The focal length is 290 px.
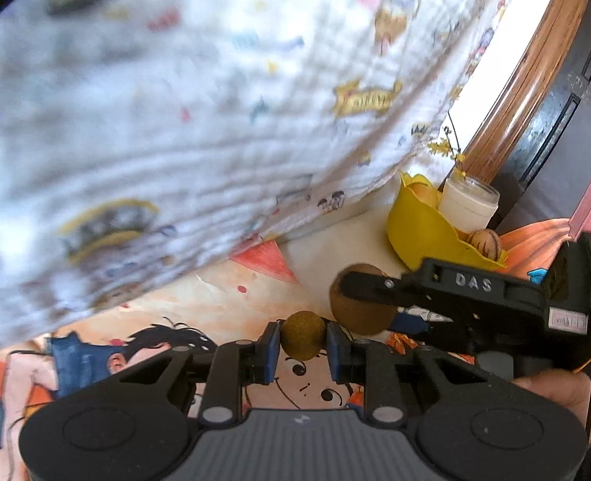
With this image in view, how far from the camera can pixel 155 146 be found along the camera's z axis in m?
0.08

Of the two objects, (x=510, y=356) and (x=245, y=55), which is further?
(x=510, y=356)

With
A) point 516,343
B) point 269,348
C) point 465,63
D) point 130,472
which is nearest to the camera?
point 130,472

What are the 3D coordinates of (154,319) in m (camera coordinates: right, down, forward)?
(-0.091, 0.049, 0.165)

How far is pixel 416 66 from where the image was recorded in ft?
0.50

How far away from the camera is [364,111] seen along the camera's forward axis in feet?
0.49

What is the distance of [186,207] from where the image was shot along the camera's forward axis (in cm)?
10.5

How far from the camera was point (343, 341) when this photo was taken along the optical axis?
11.0cm

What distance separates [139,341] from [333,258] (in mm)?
225

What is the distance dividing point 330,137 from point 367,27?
2.47 inches

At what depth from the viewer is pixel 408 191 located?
13.95 inches

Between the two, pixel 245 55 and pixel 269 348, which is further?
pixel 269 348

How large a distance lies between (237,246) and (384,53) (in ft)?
0.46

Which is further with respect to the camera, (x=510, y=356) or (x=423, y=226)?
(x=423, y=226)

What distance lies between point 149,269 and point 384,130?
0.759ft

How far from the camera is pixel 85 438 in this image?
0.04 metres

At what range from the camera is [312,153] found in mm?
145

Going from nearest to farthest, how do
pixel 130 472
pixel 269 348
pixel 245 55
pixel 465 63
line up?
1. pixel 130 472
2. pixel 245 55
3. pixel 269 348
4. pixel 465 63

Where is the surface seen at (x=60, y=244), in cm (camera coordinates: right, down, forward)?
(-7.1, 0.0, 6.7)

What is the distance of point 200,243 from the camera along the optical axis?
134 millimetres

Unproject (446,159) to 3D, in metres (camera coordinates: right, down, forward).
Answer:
(0.278, -0.154, 0.472)

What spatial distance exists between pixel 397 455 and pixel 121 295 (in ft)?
0.40
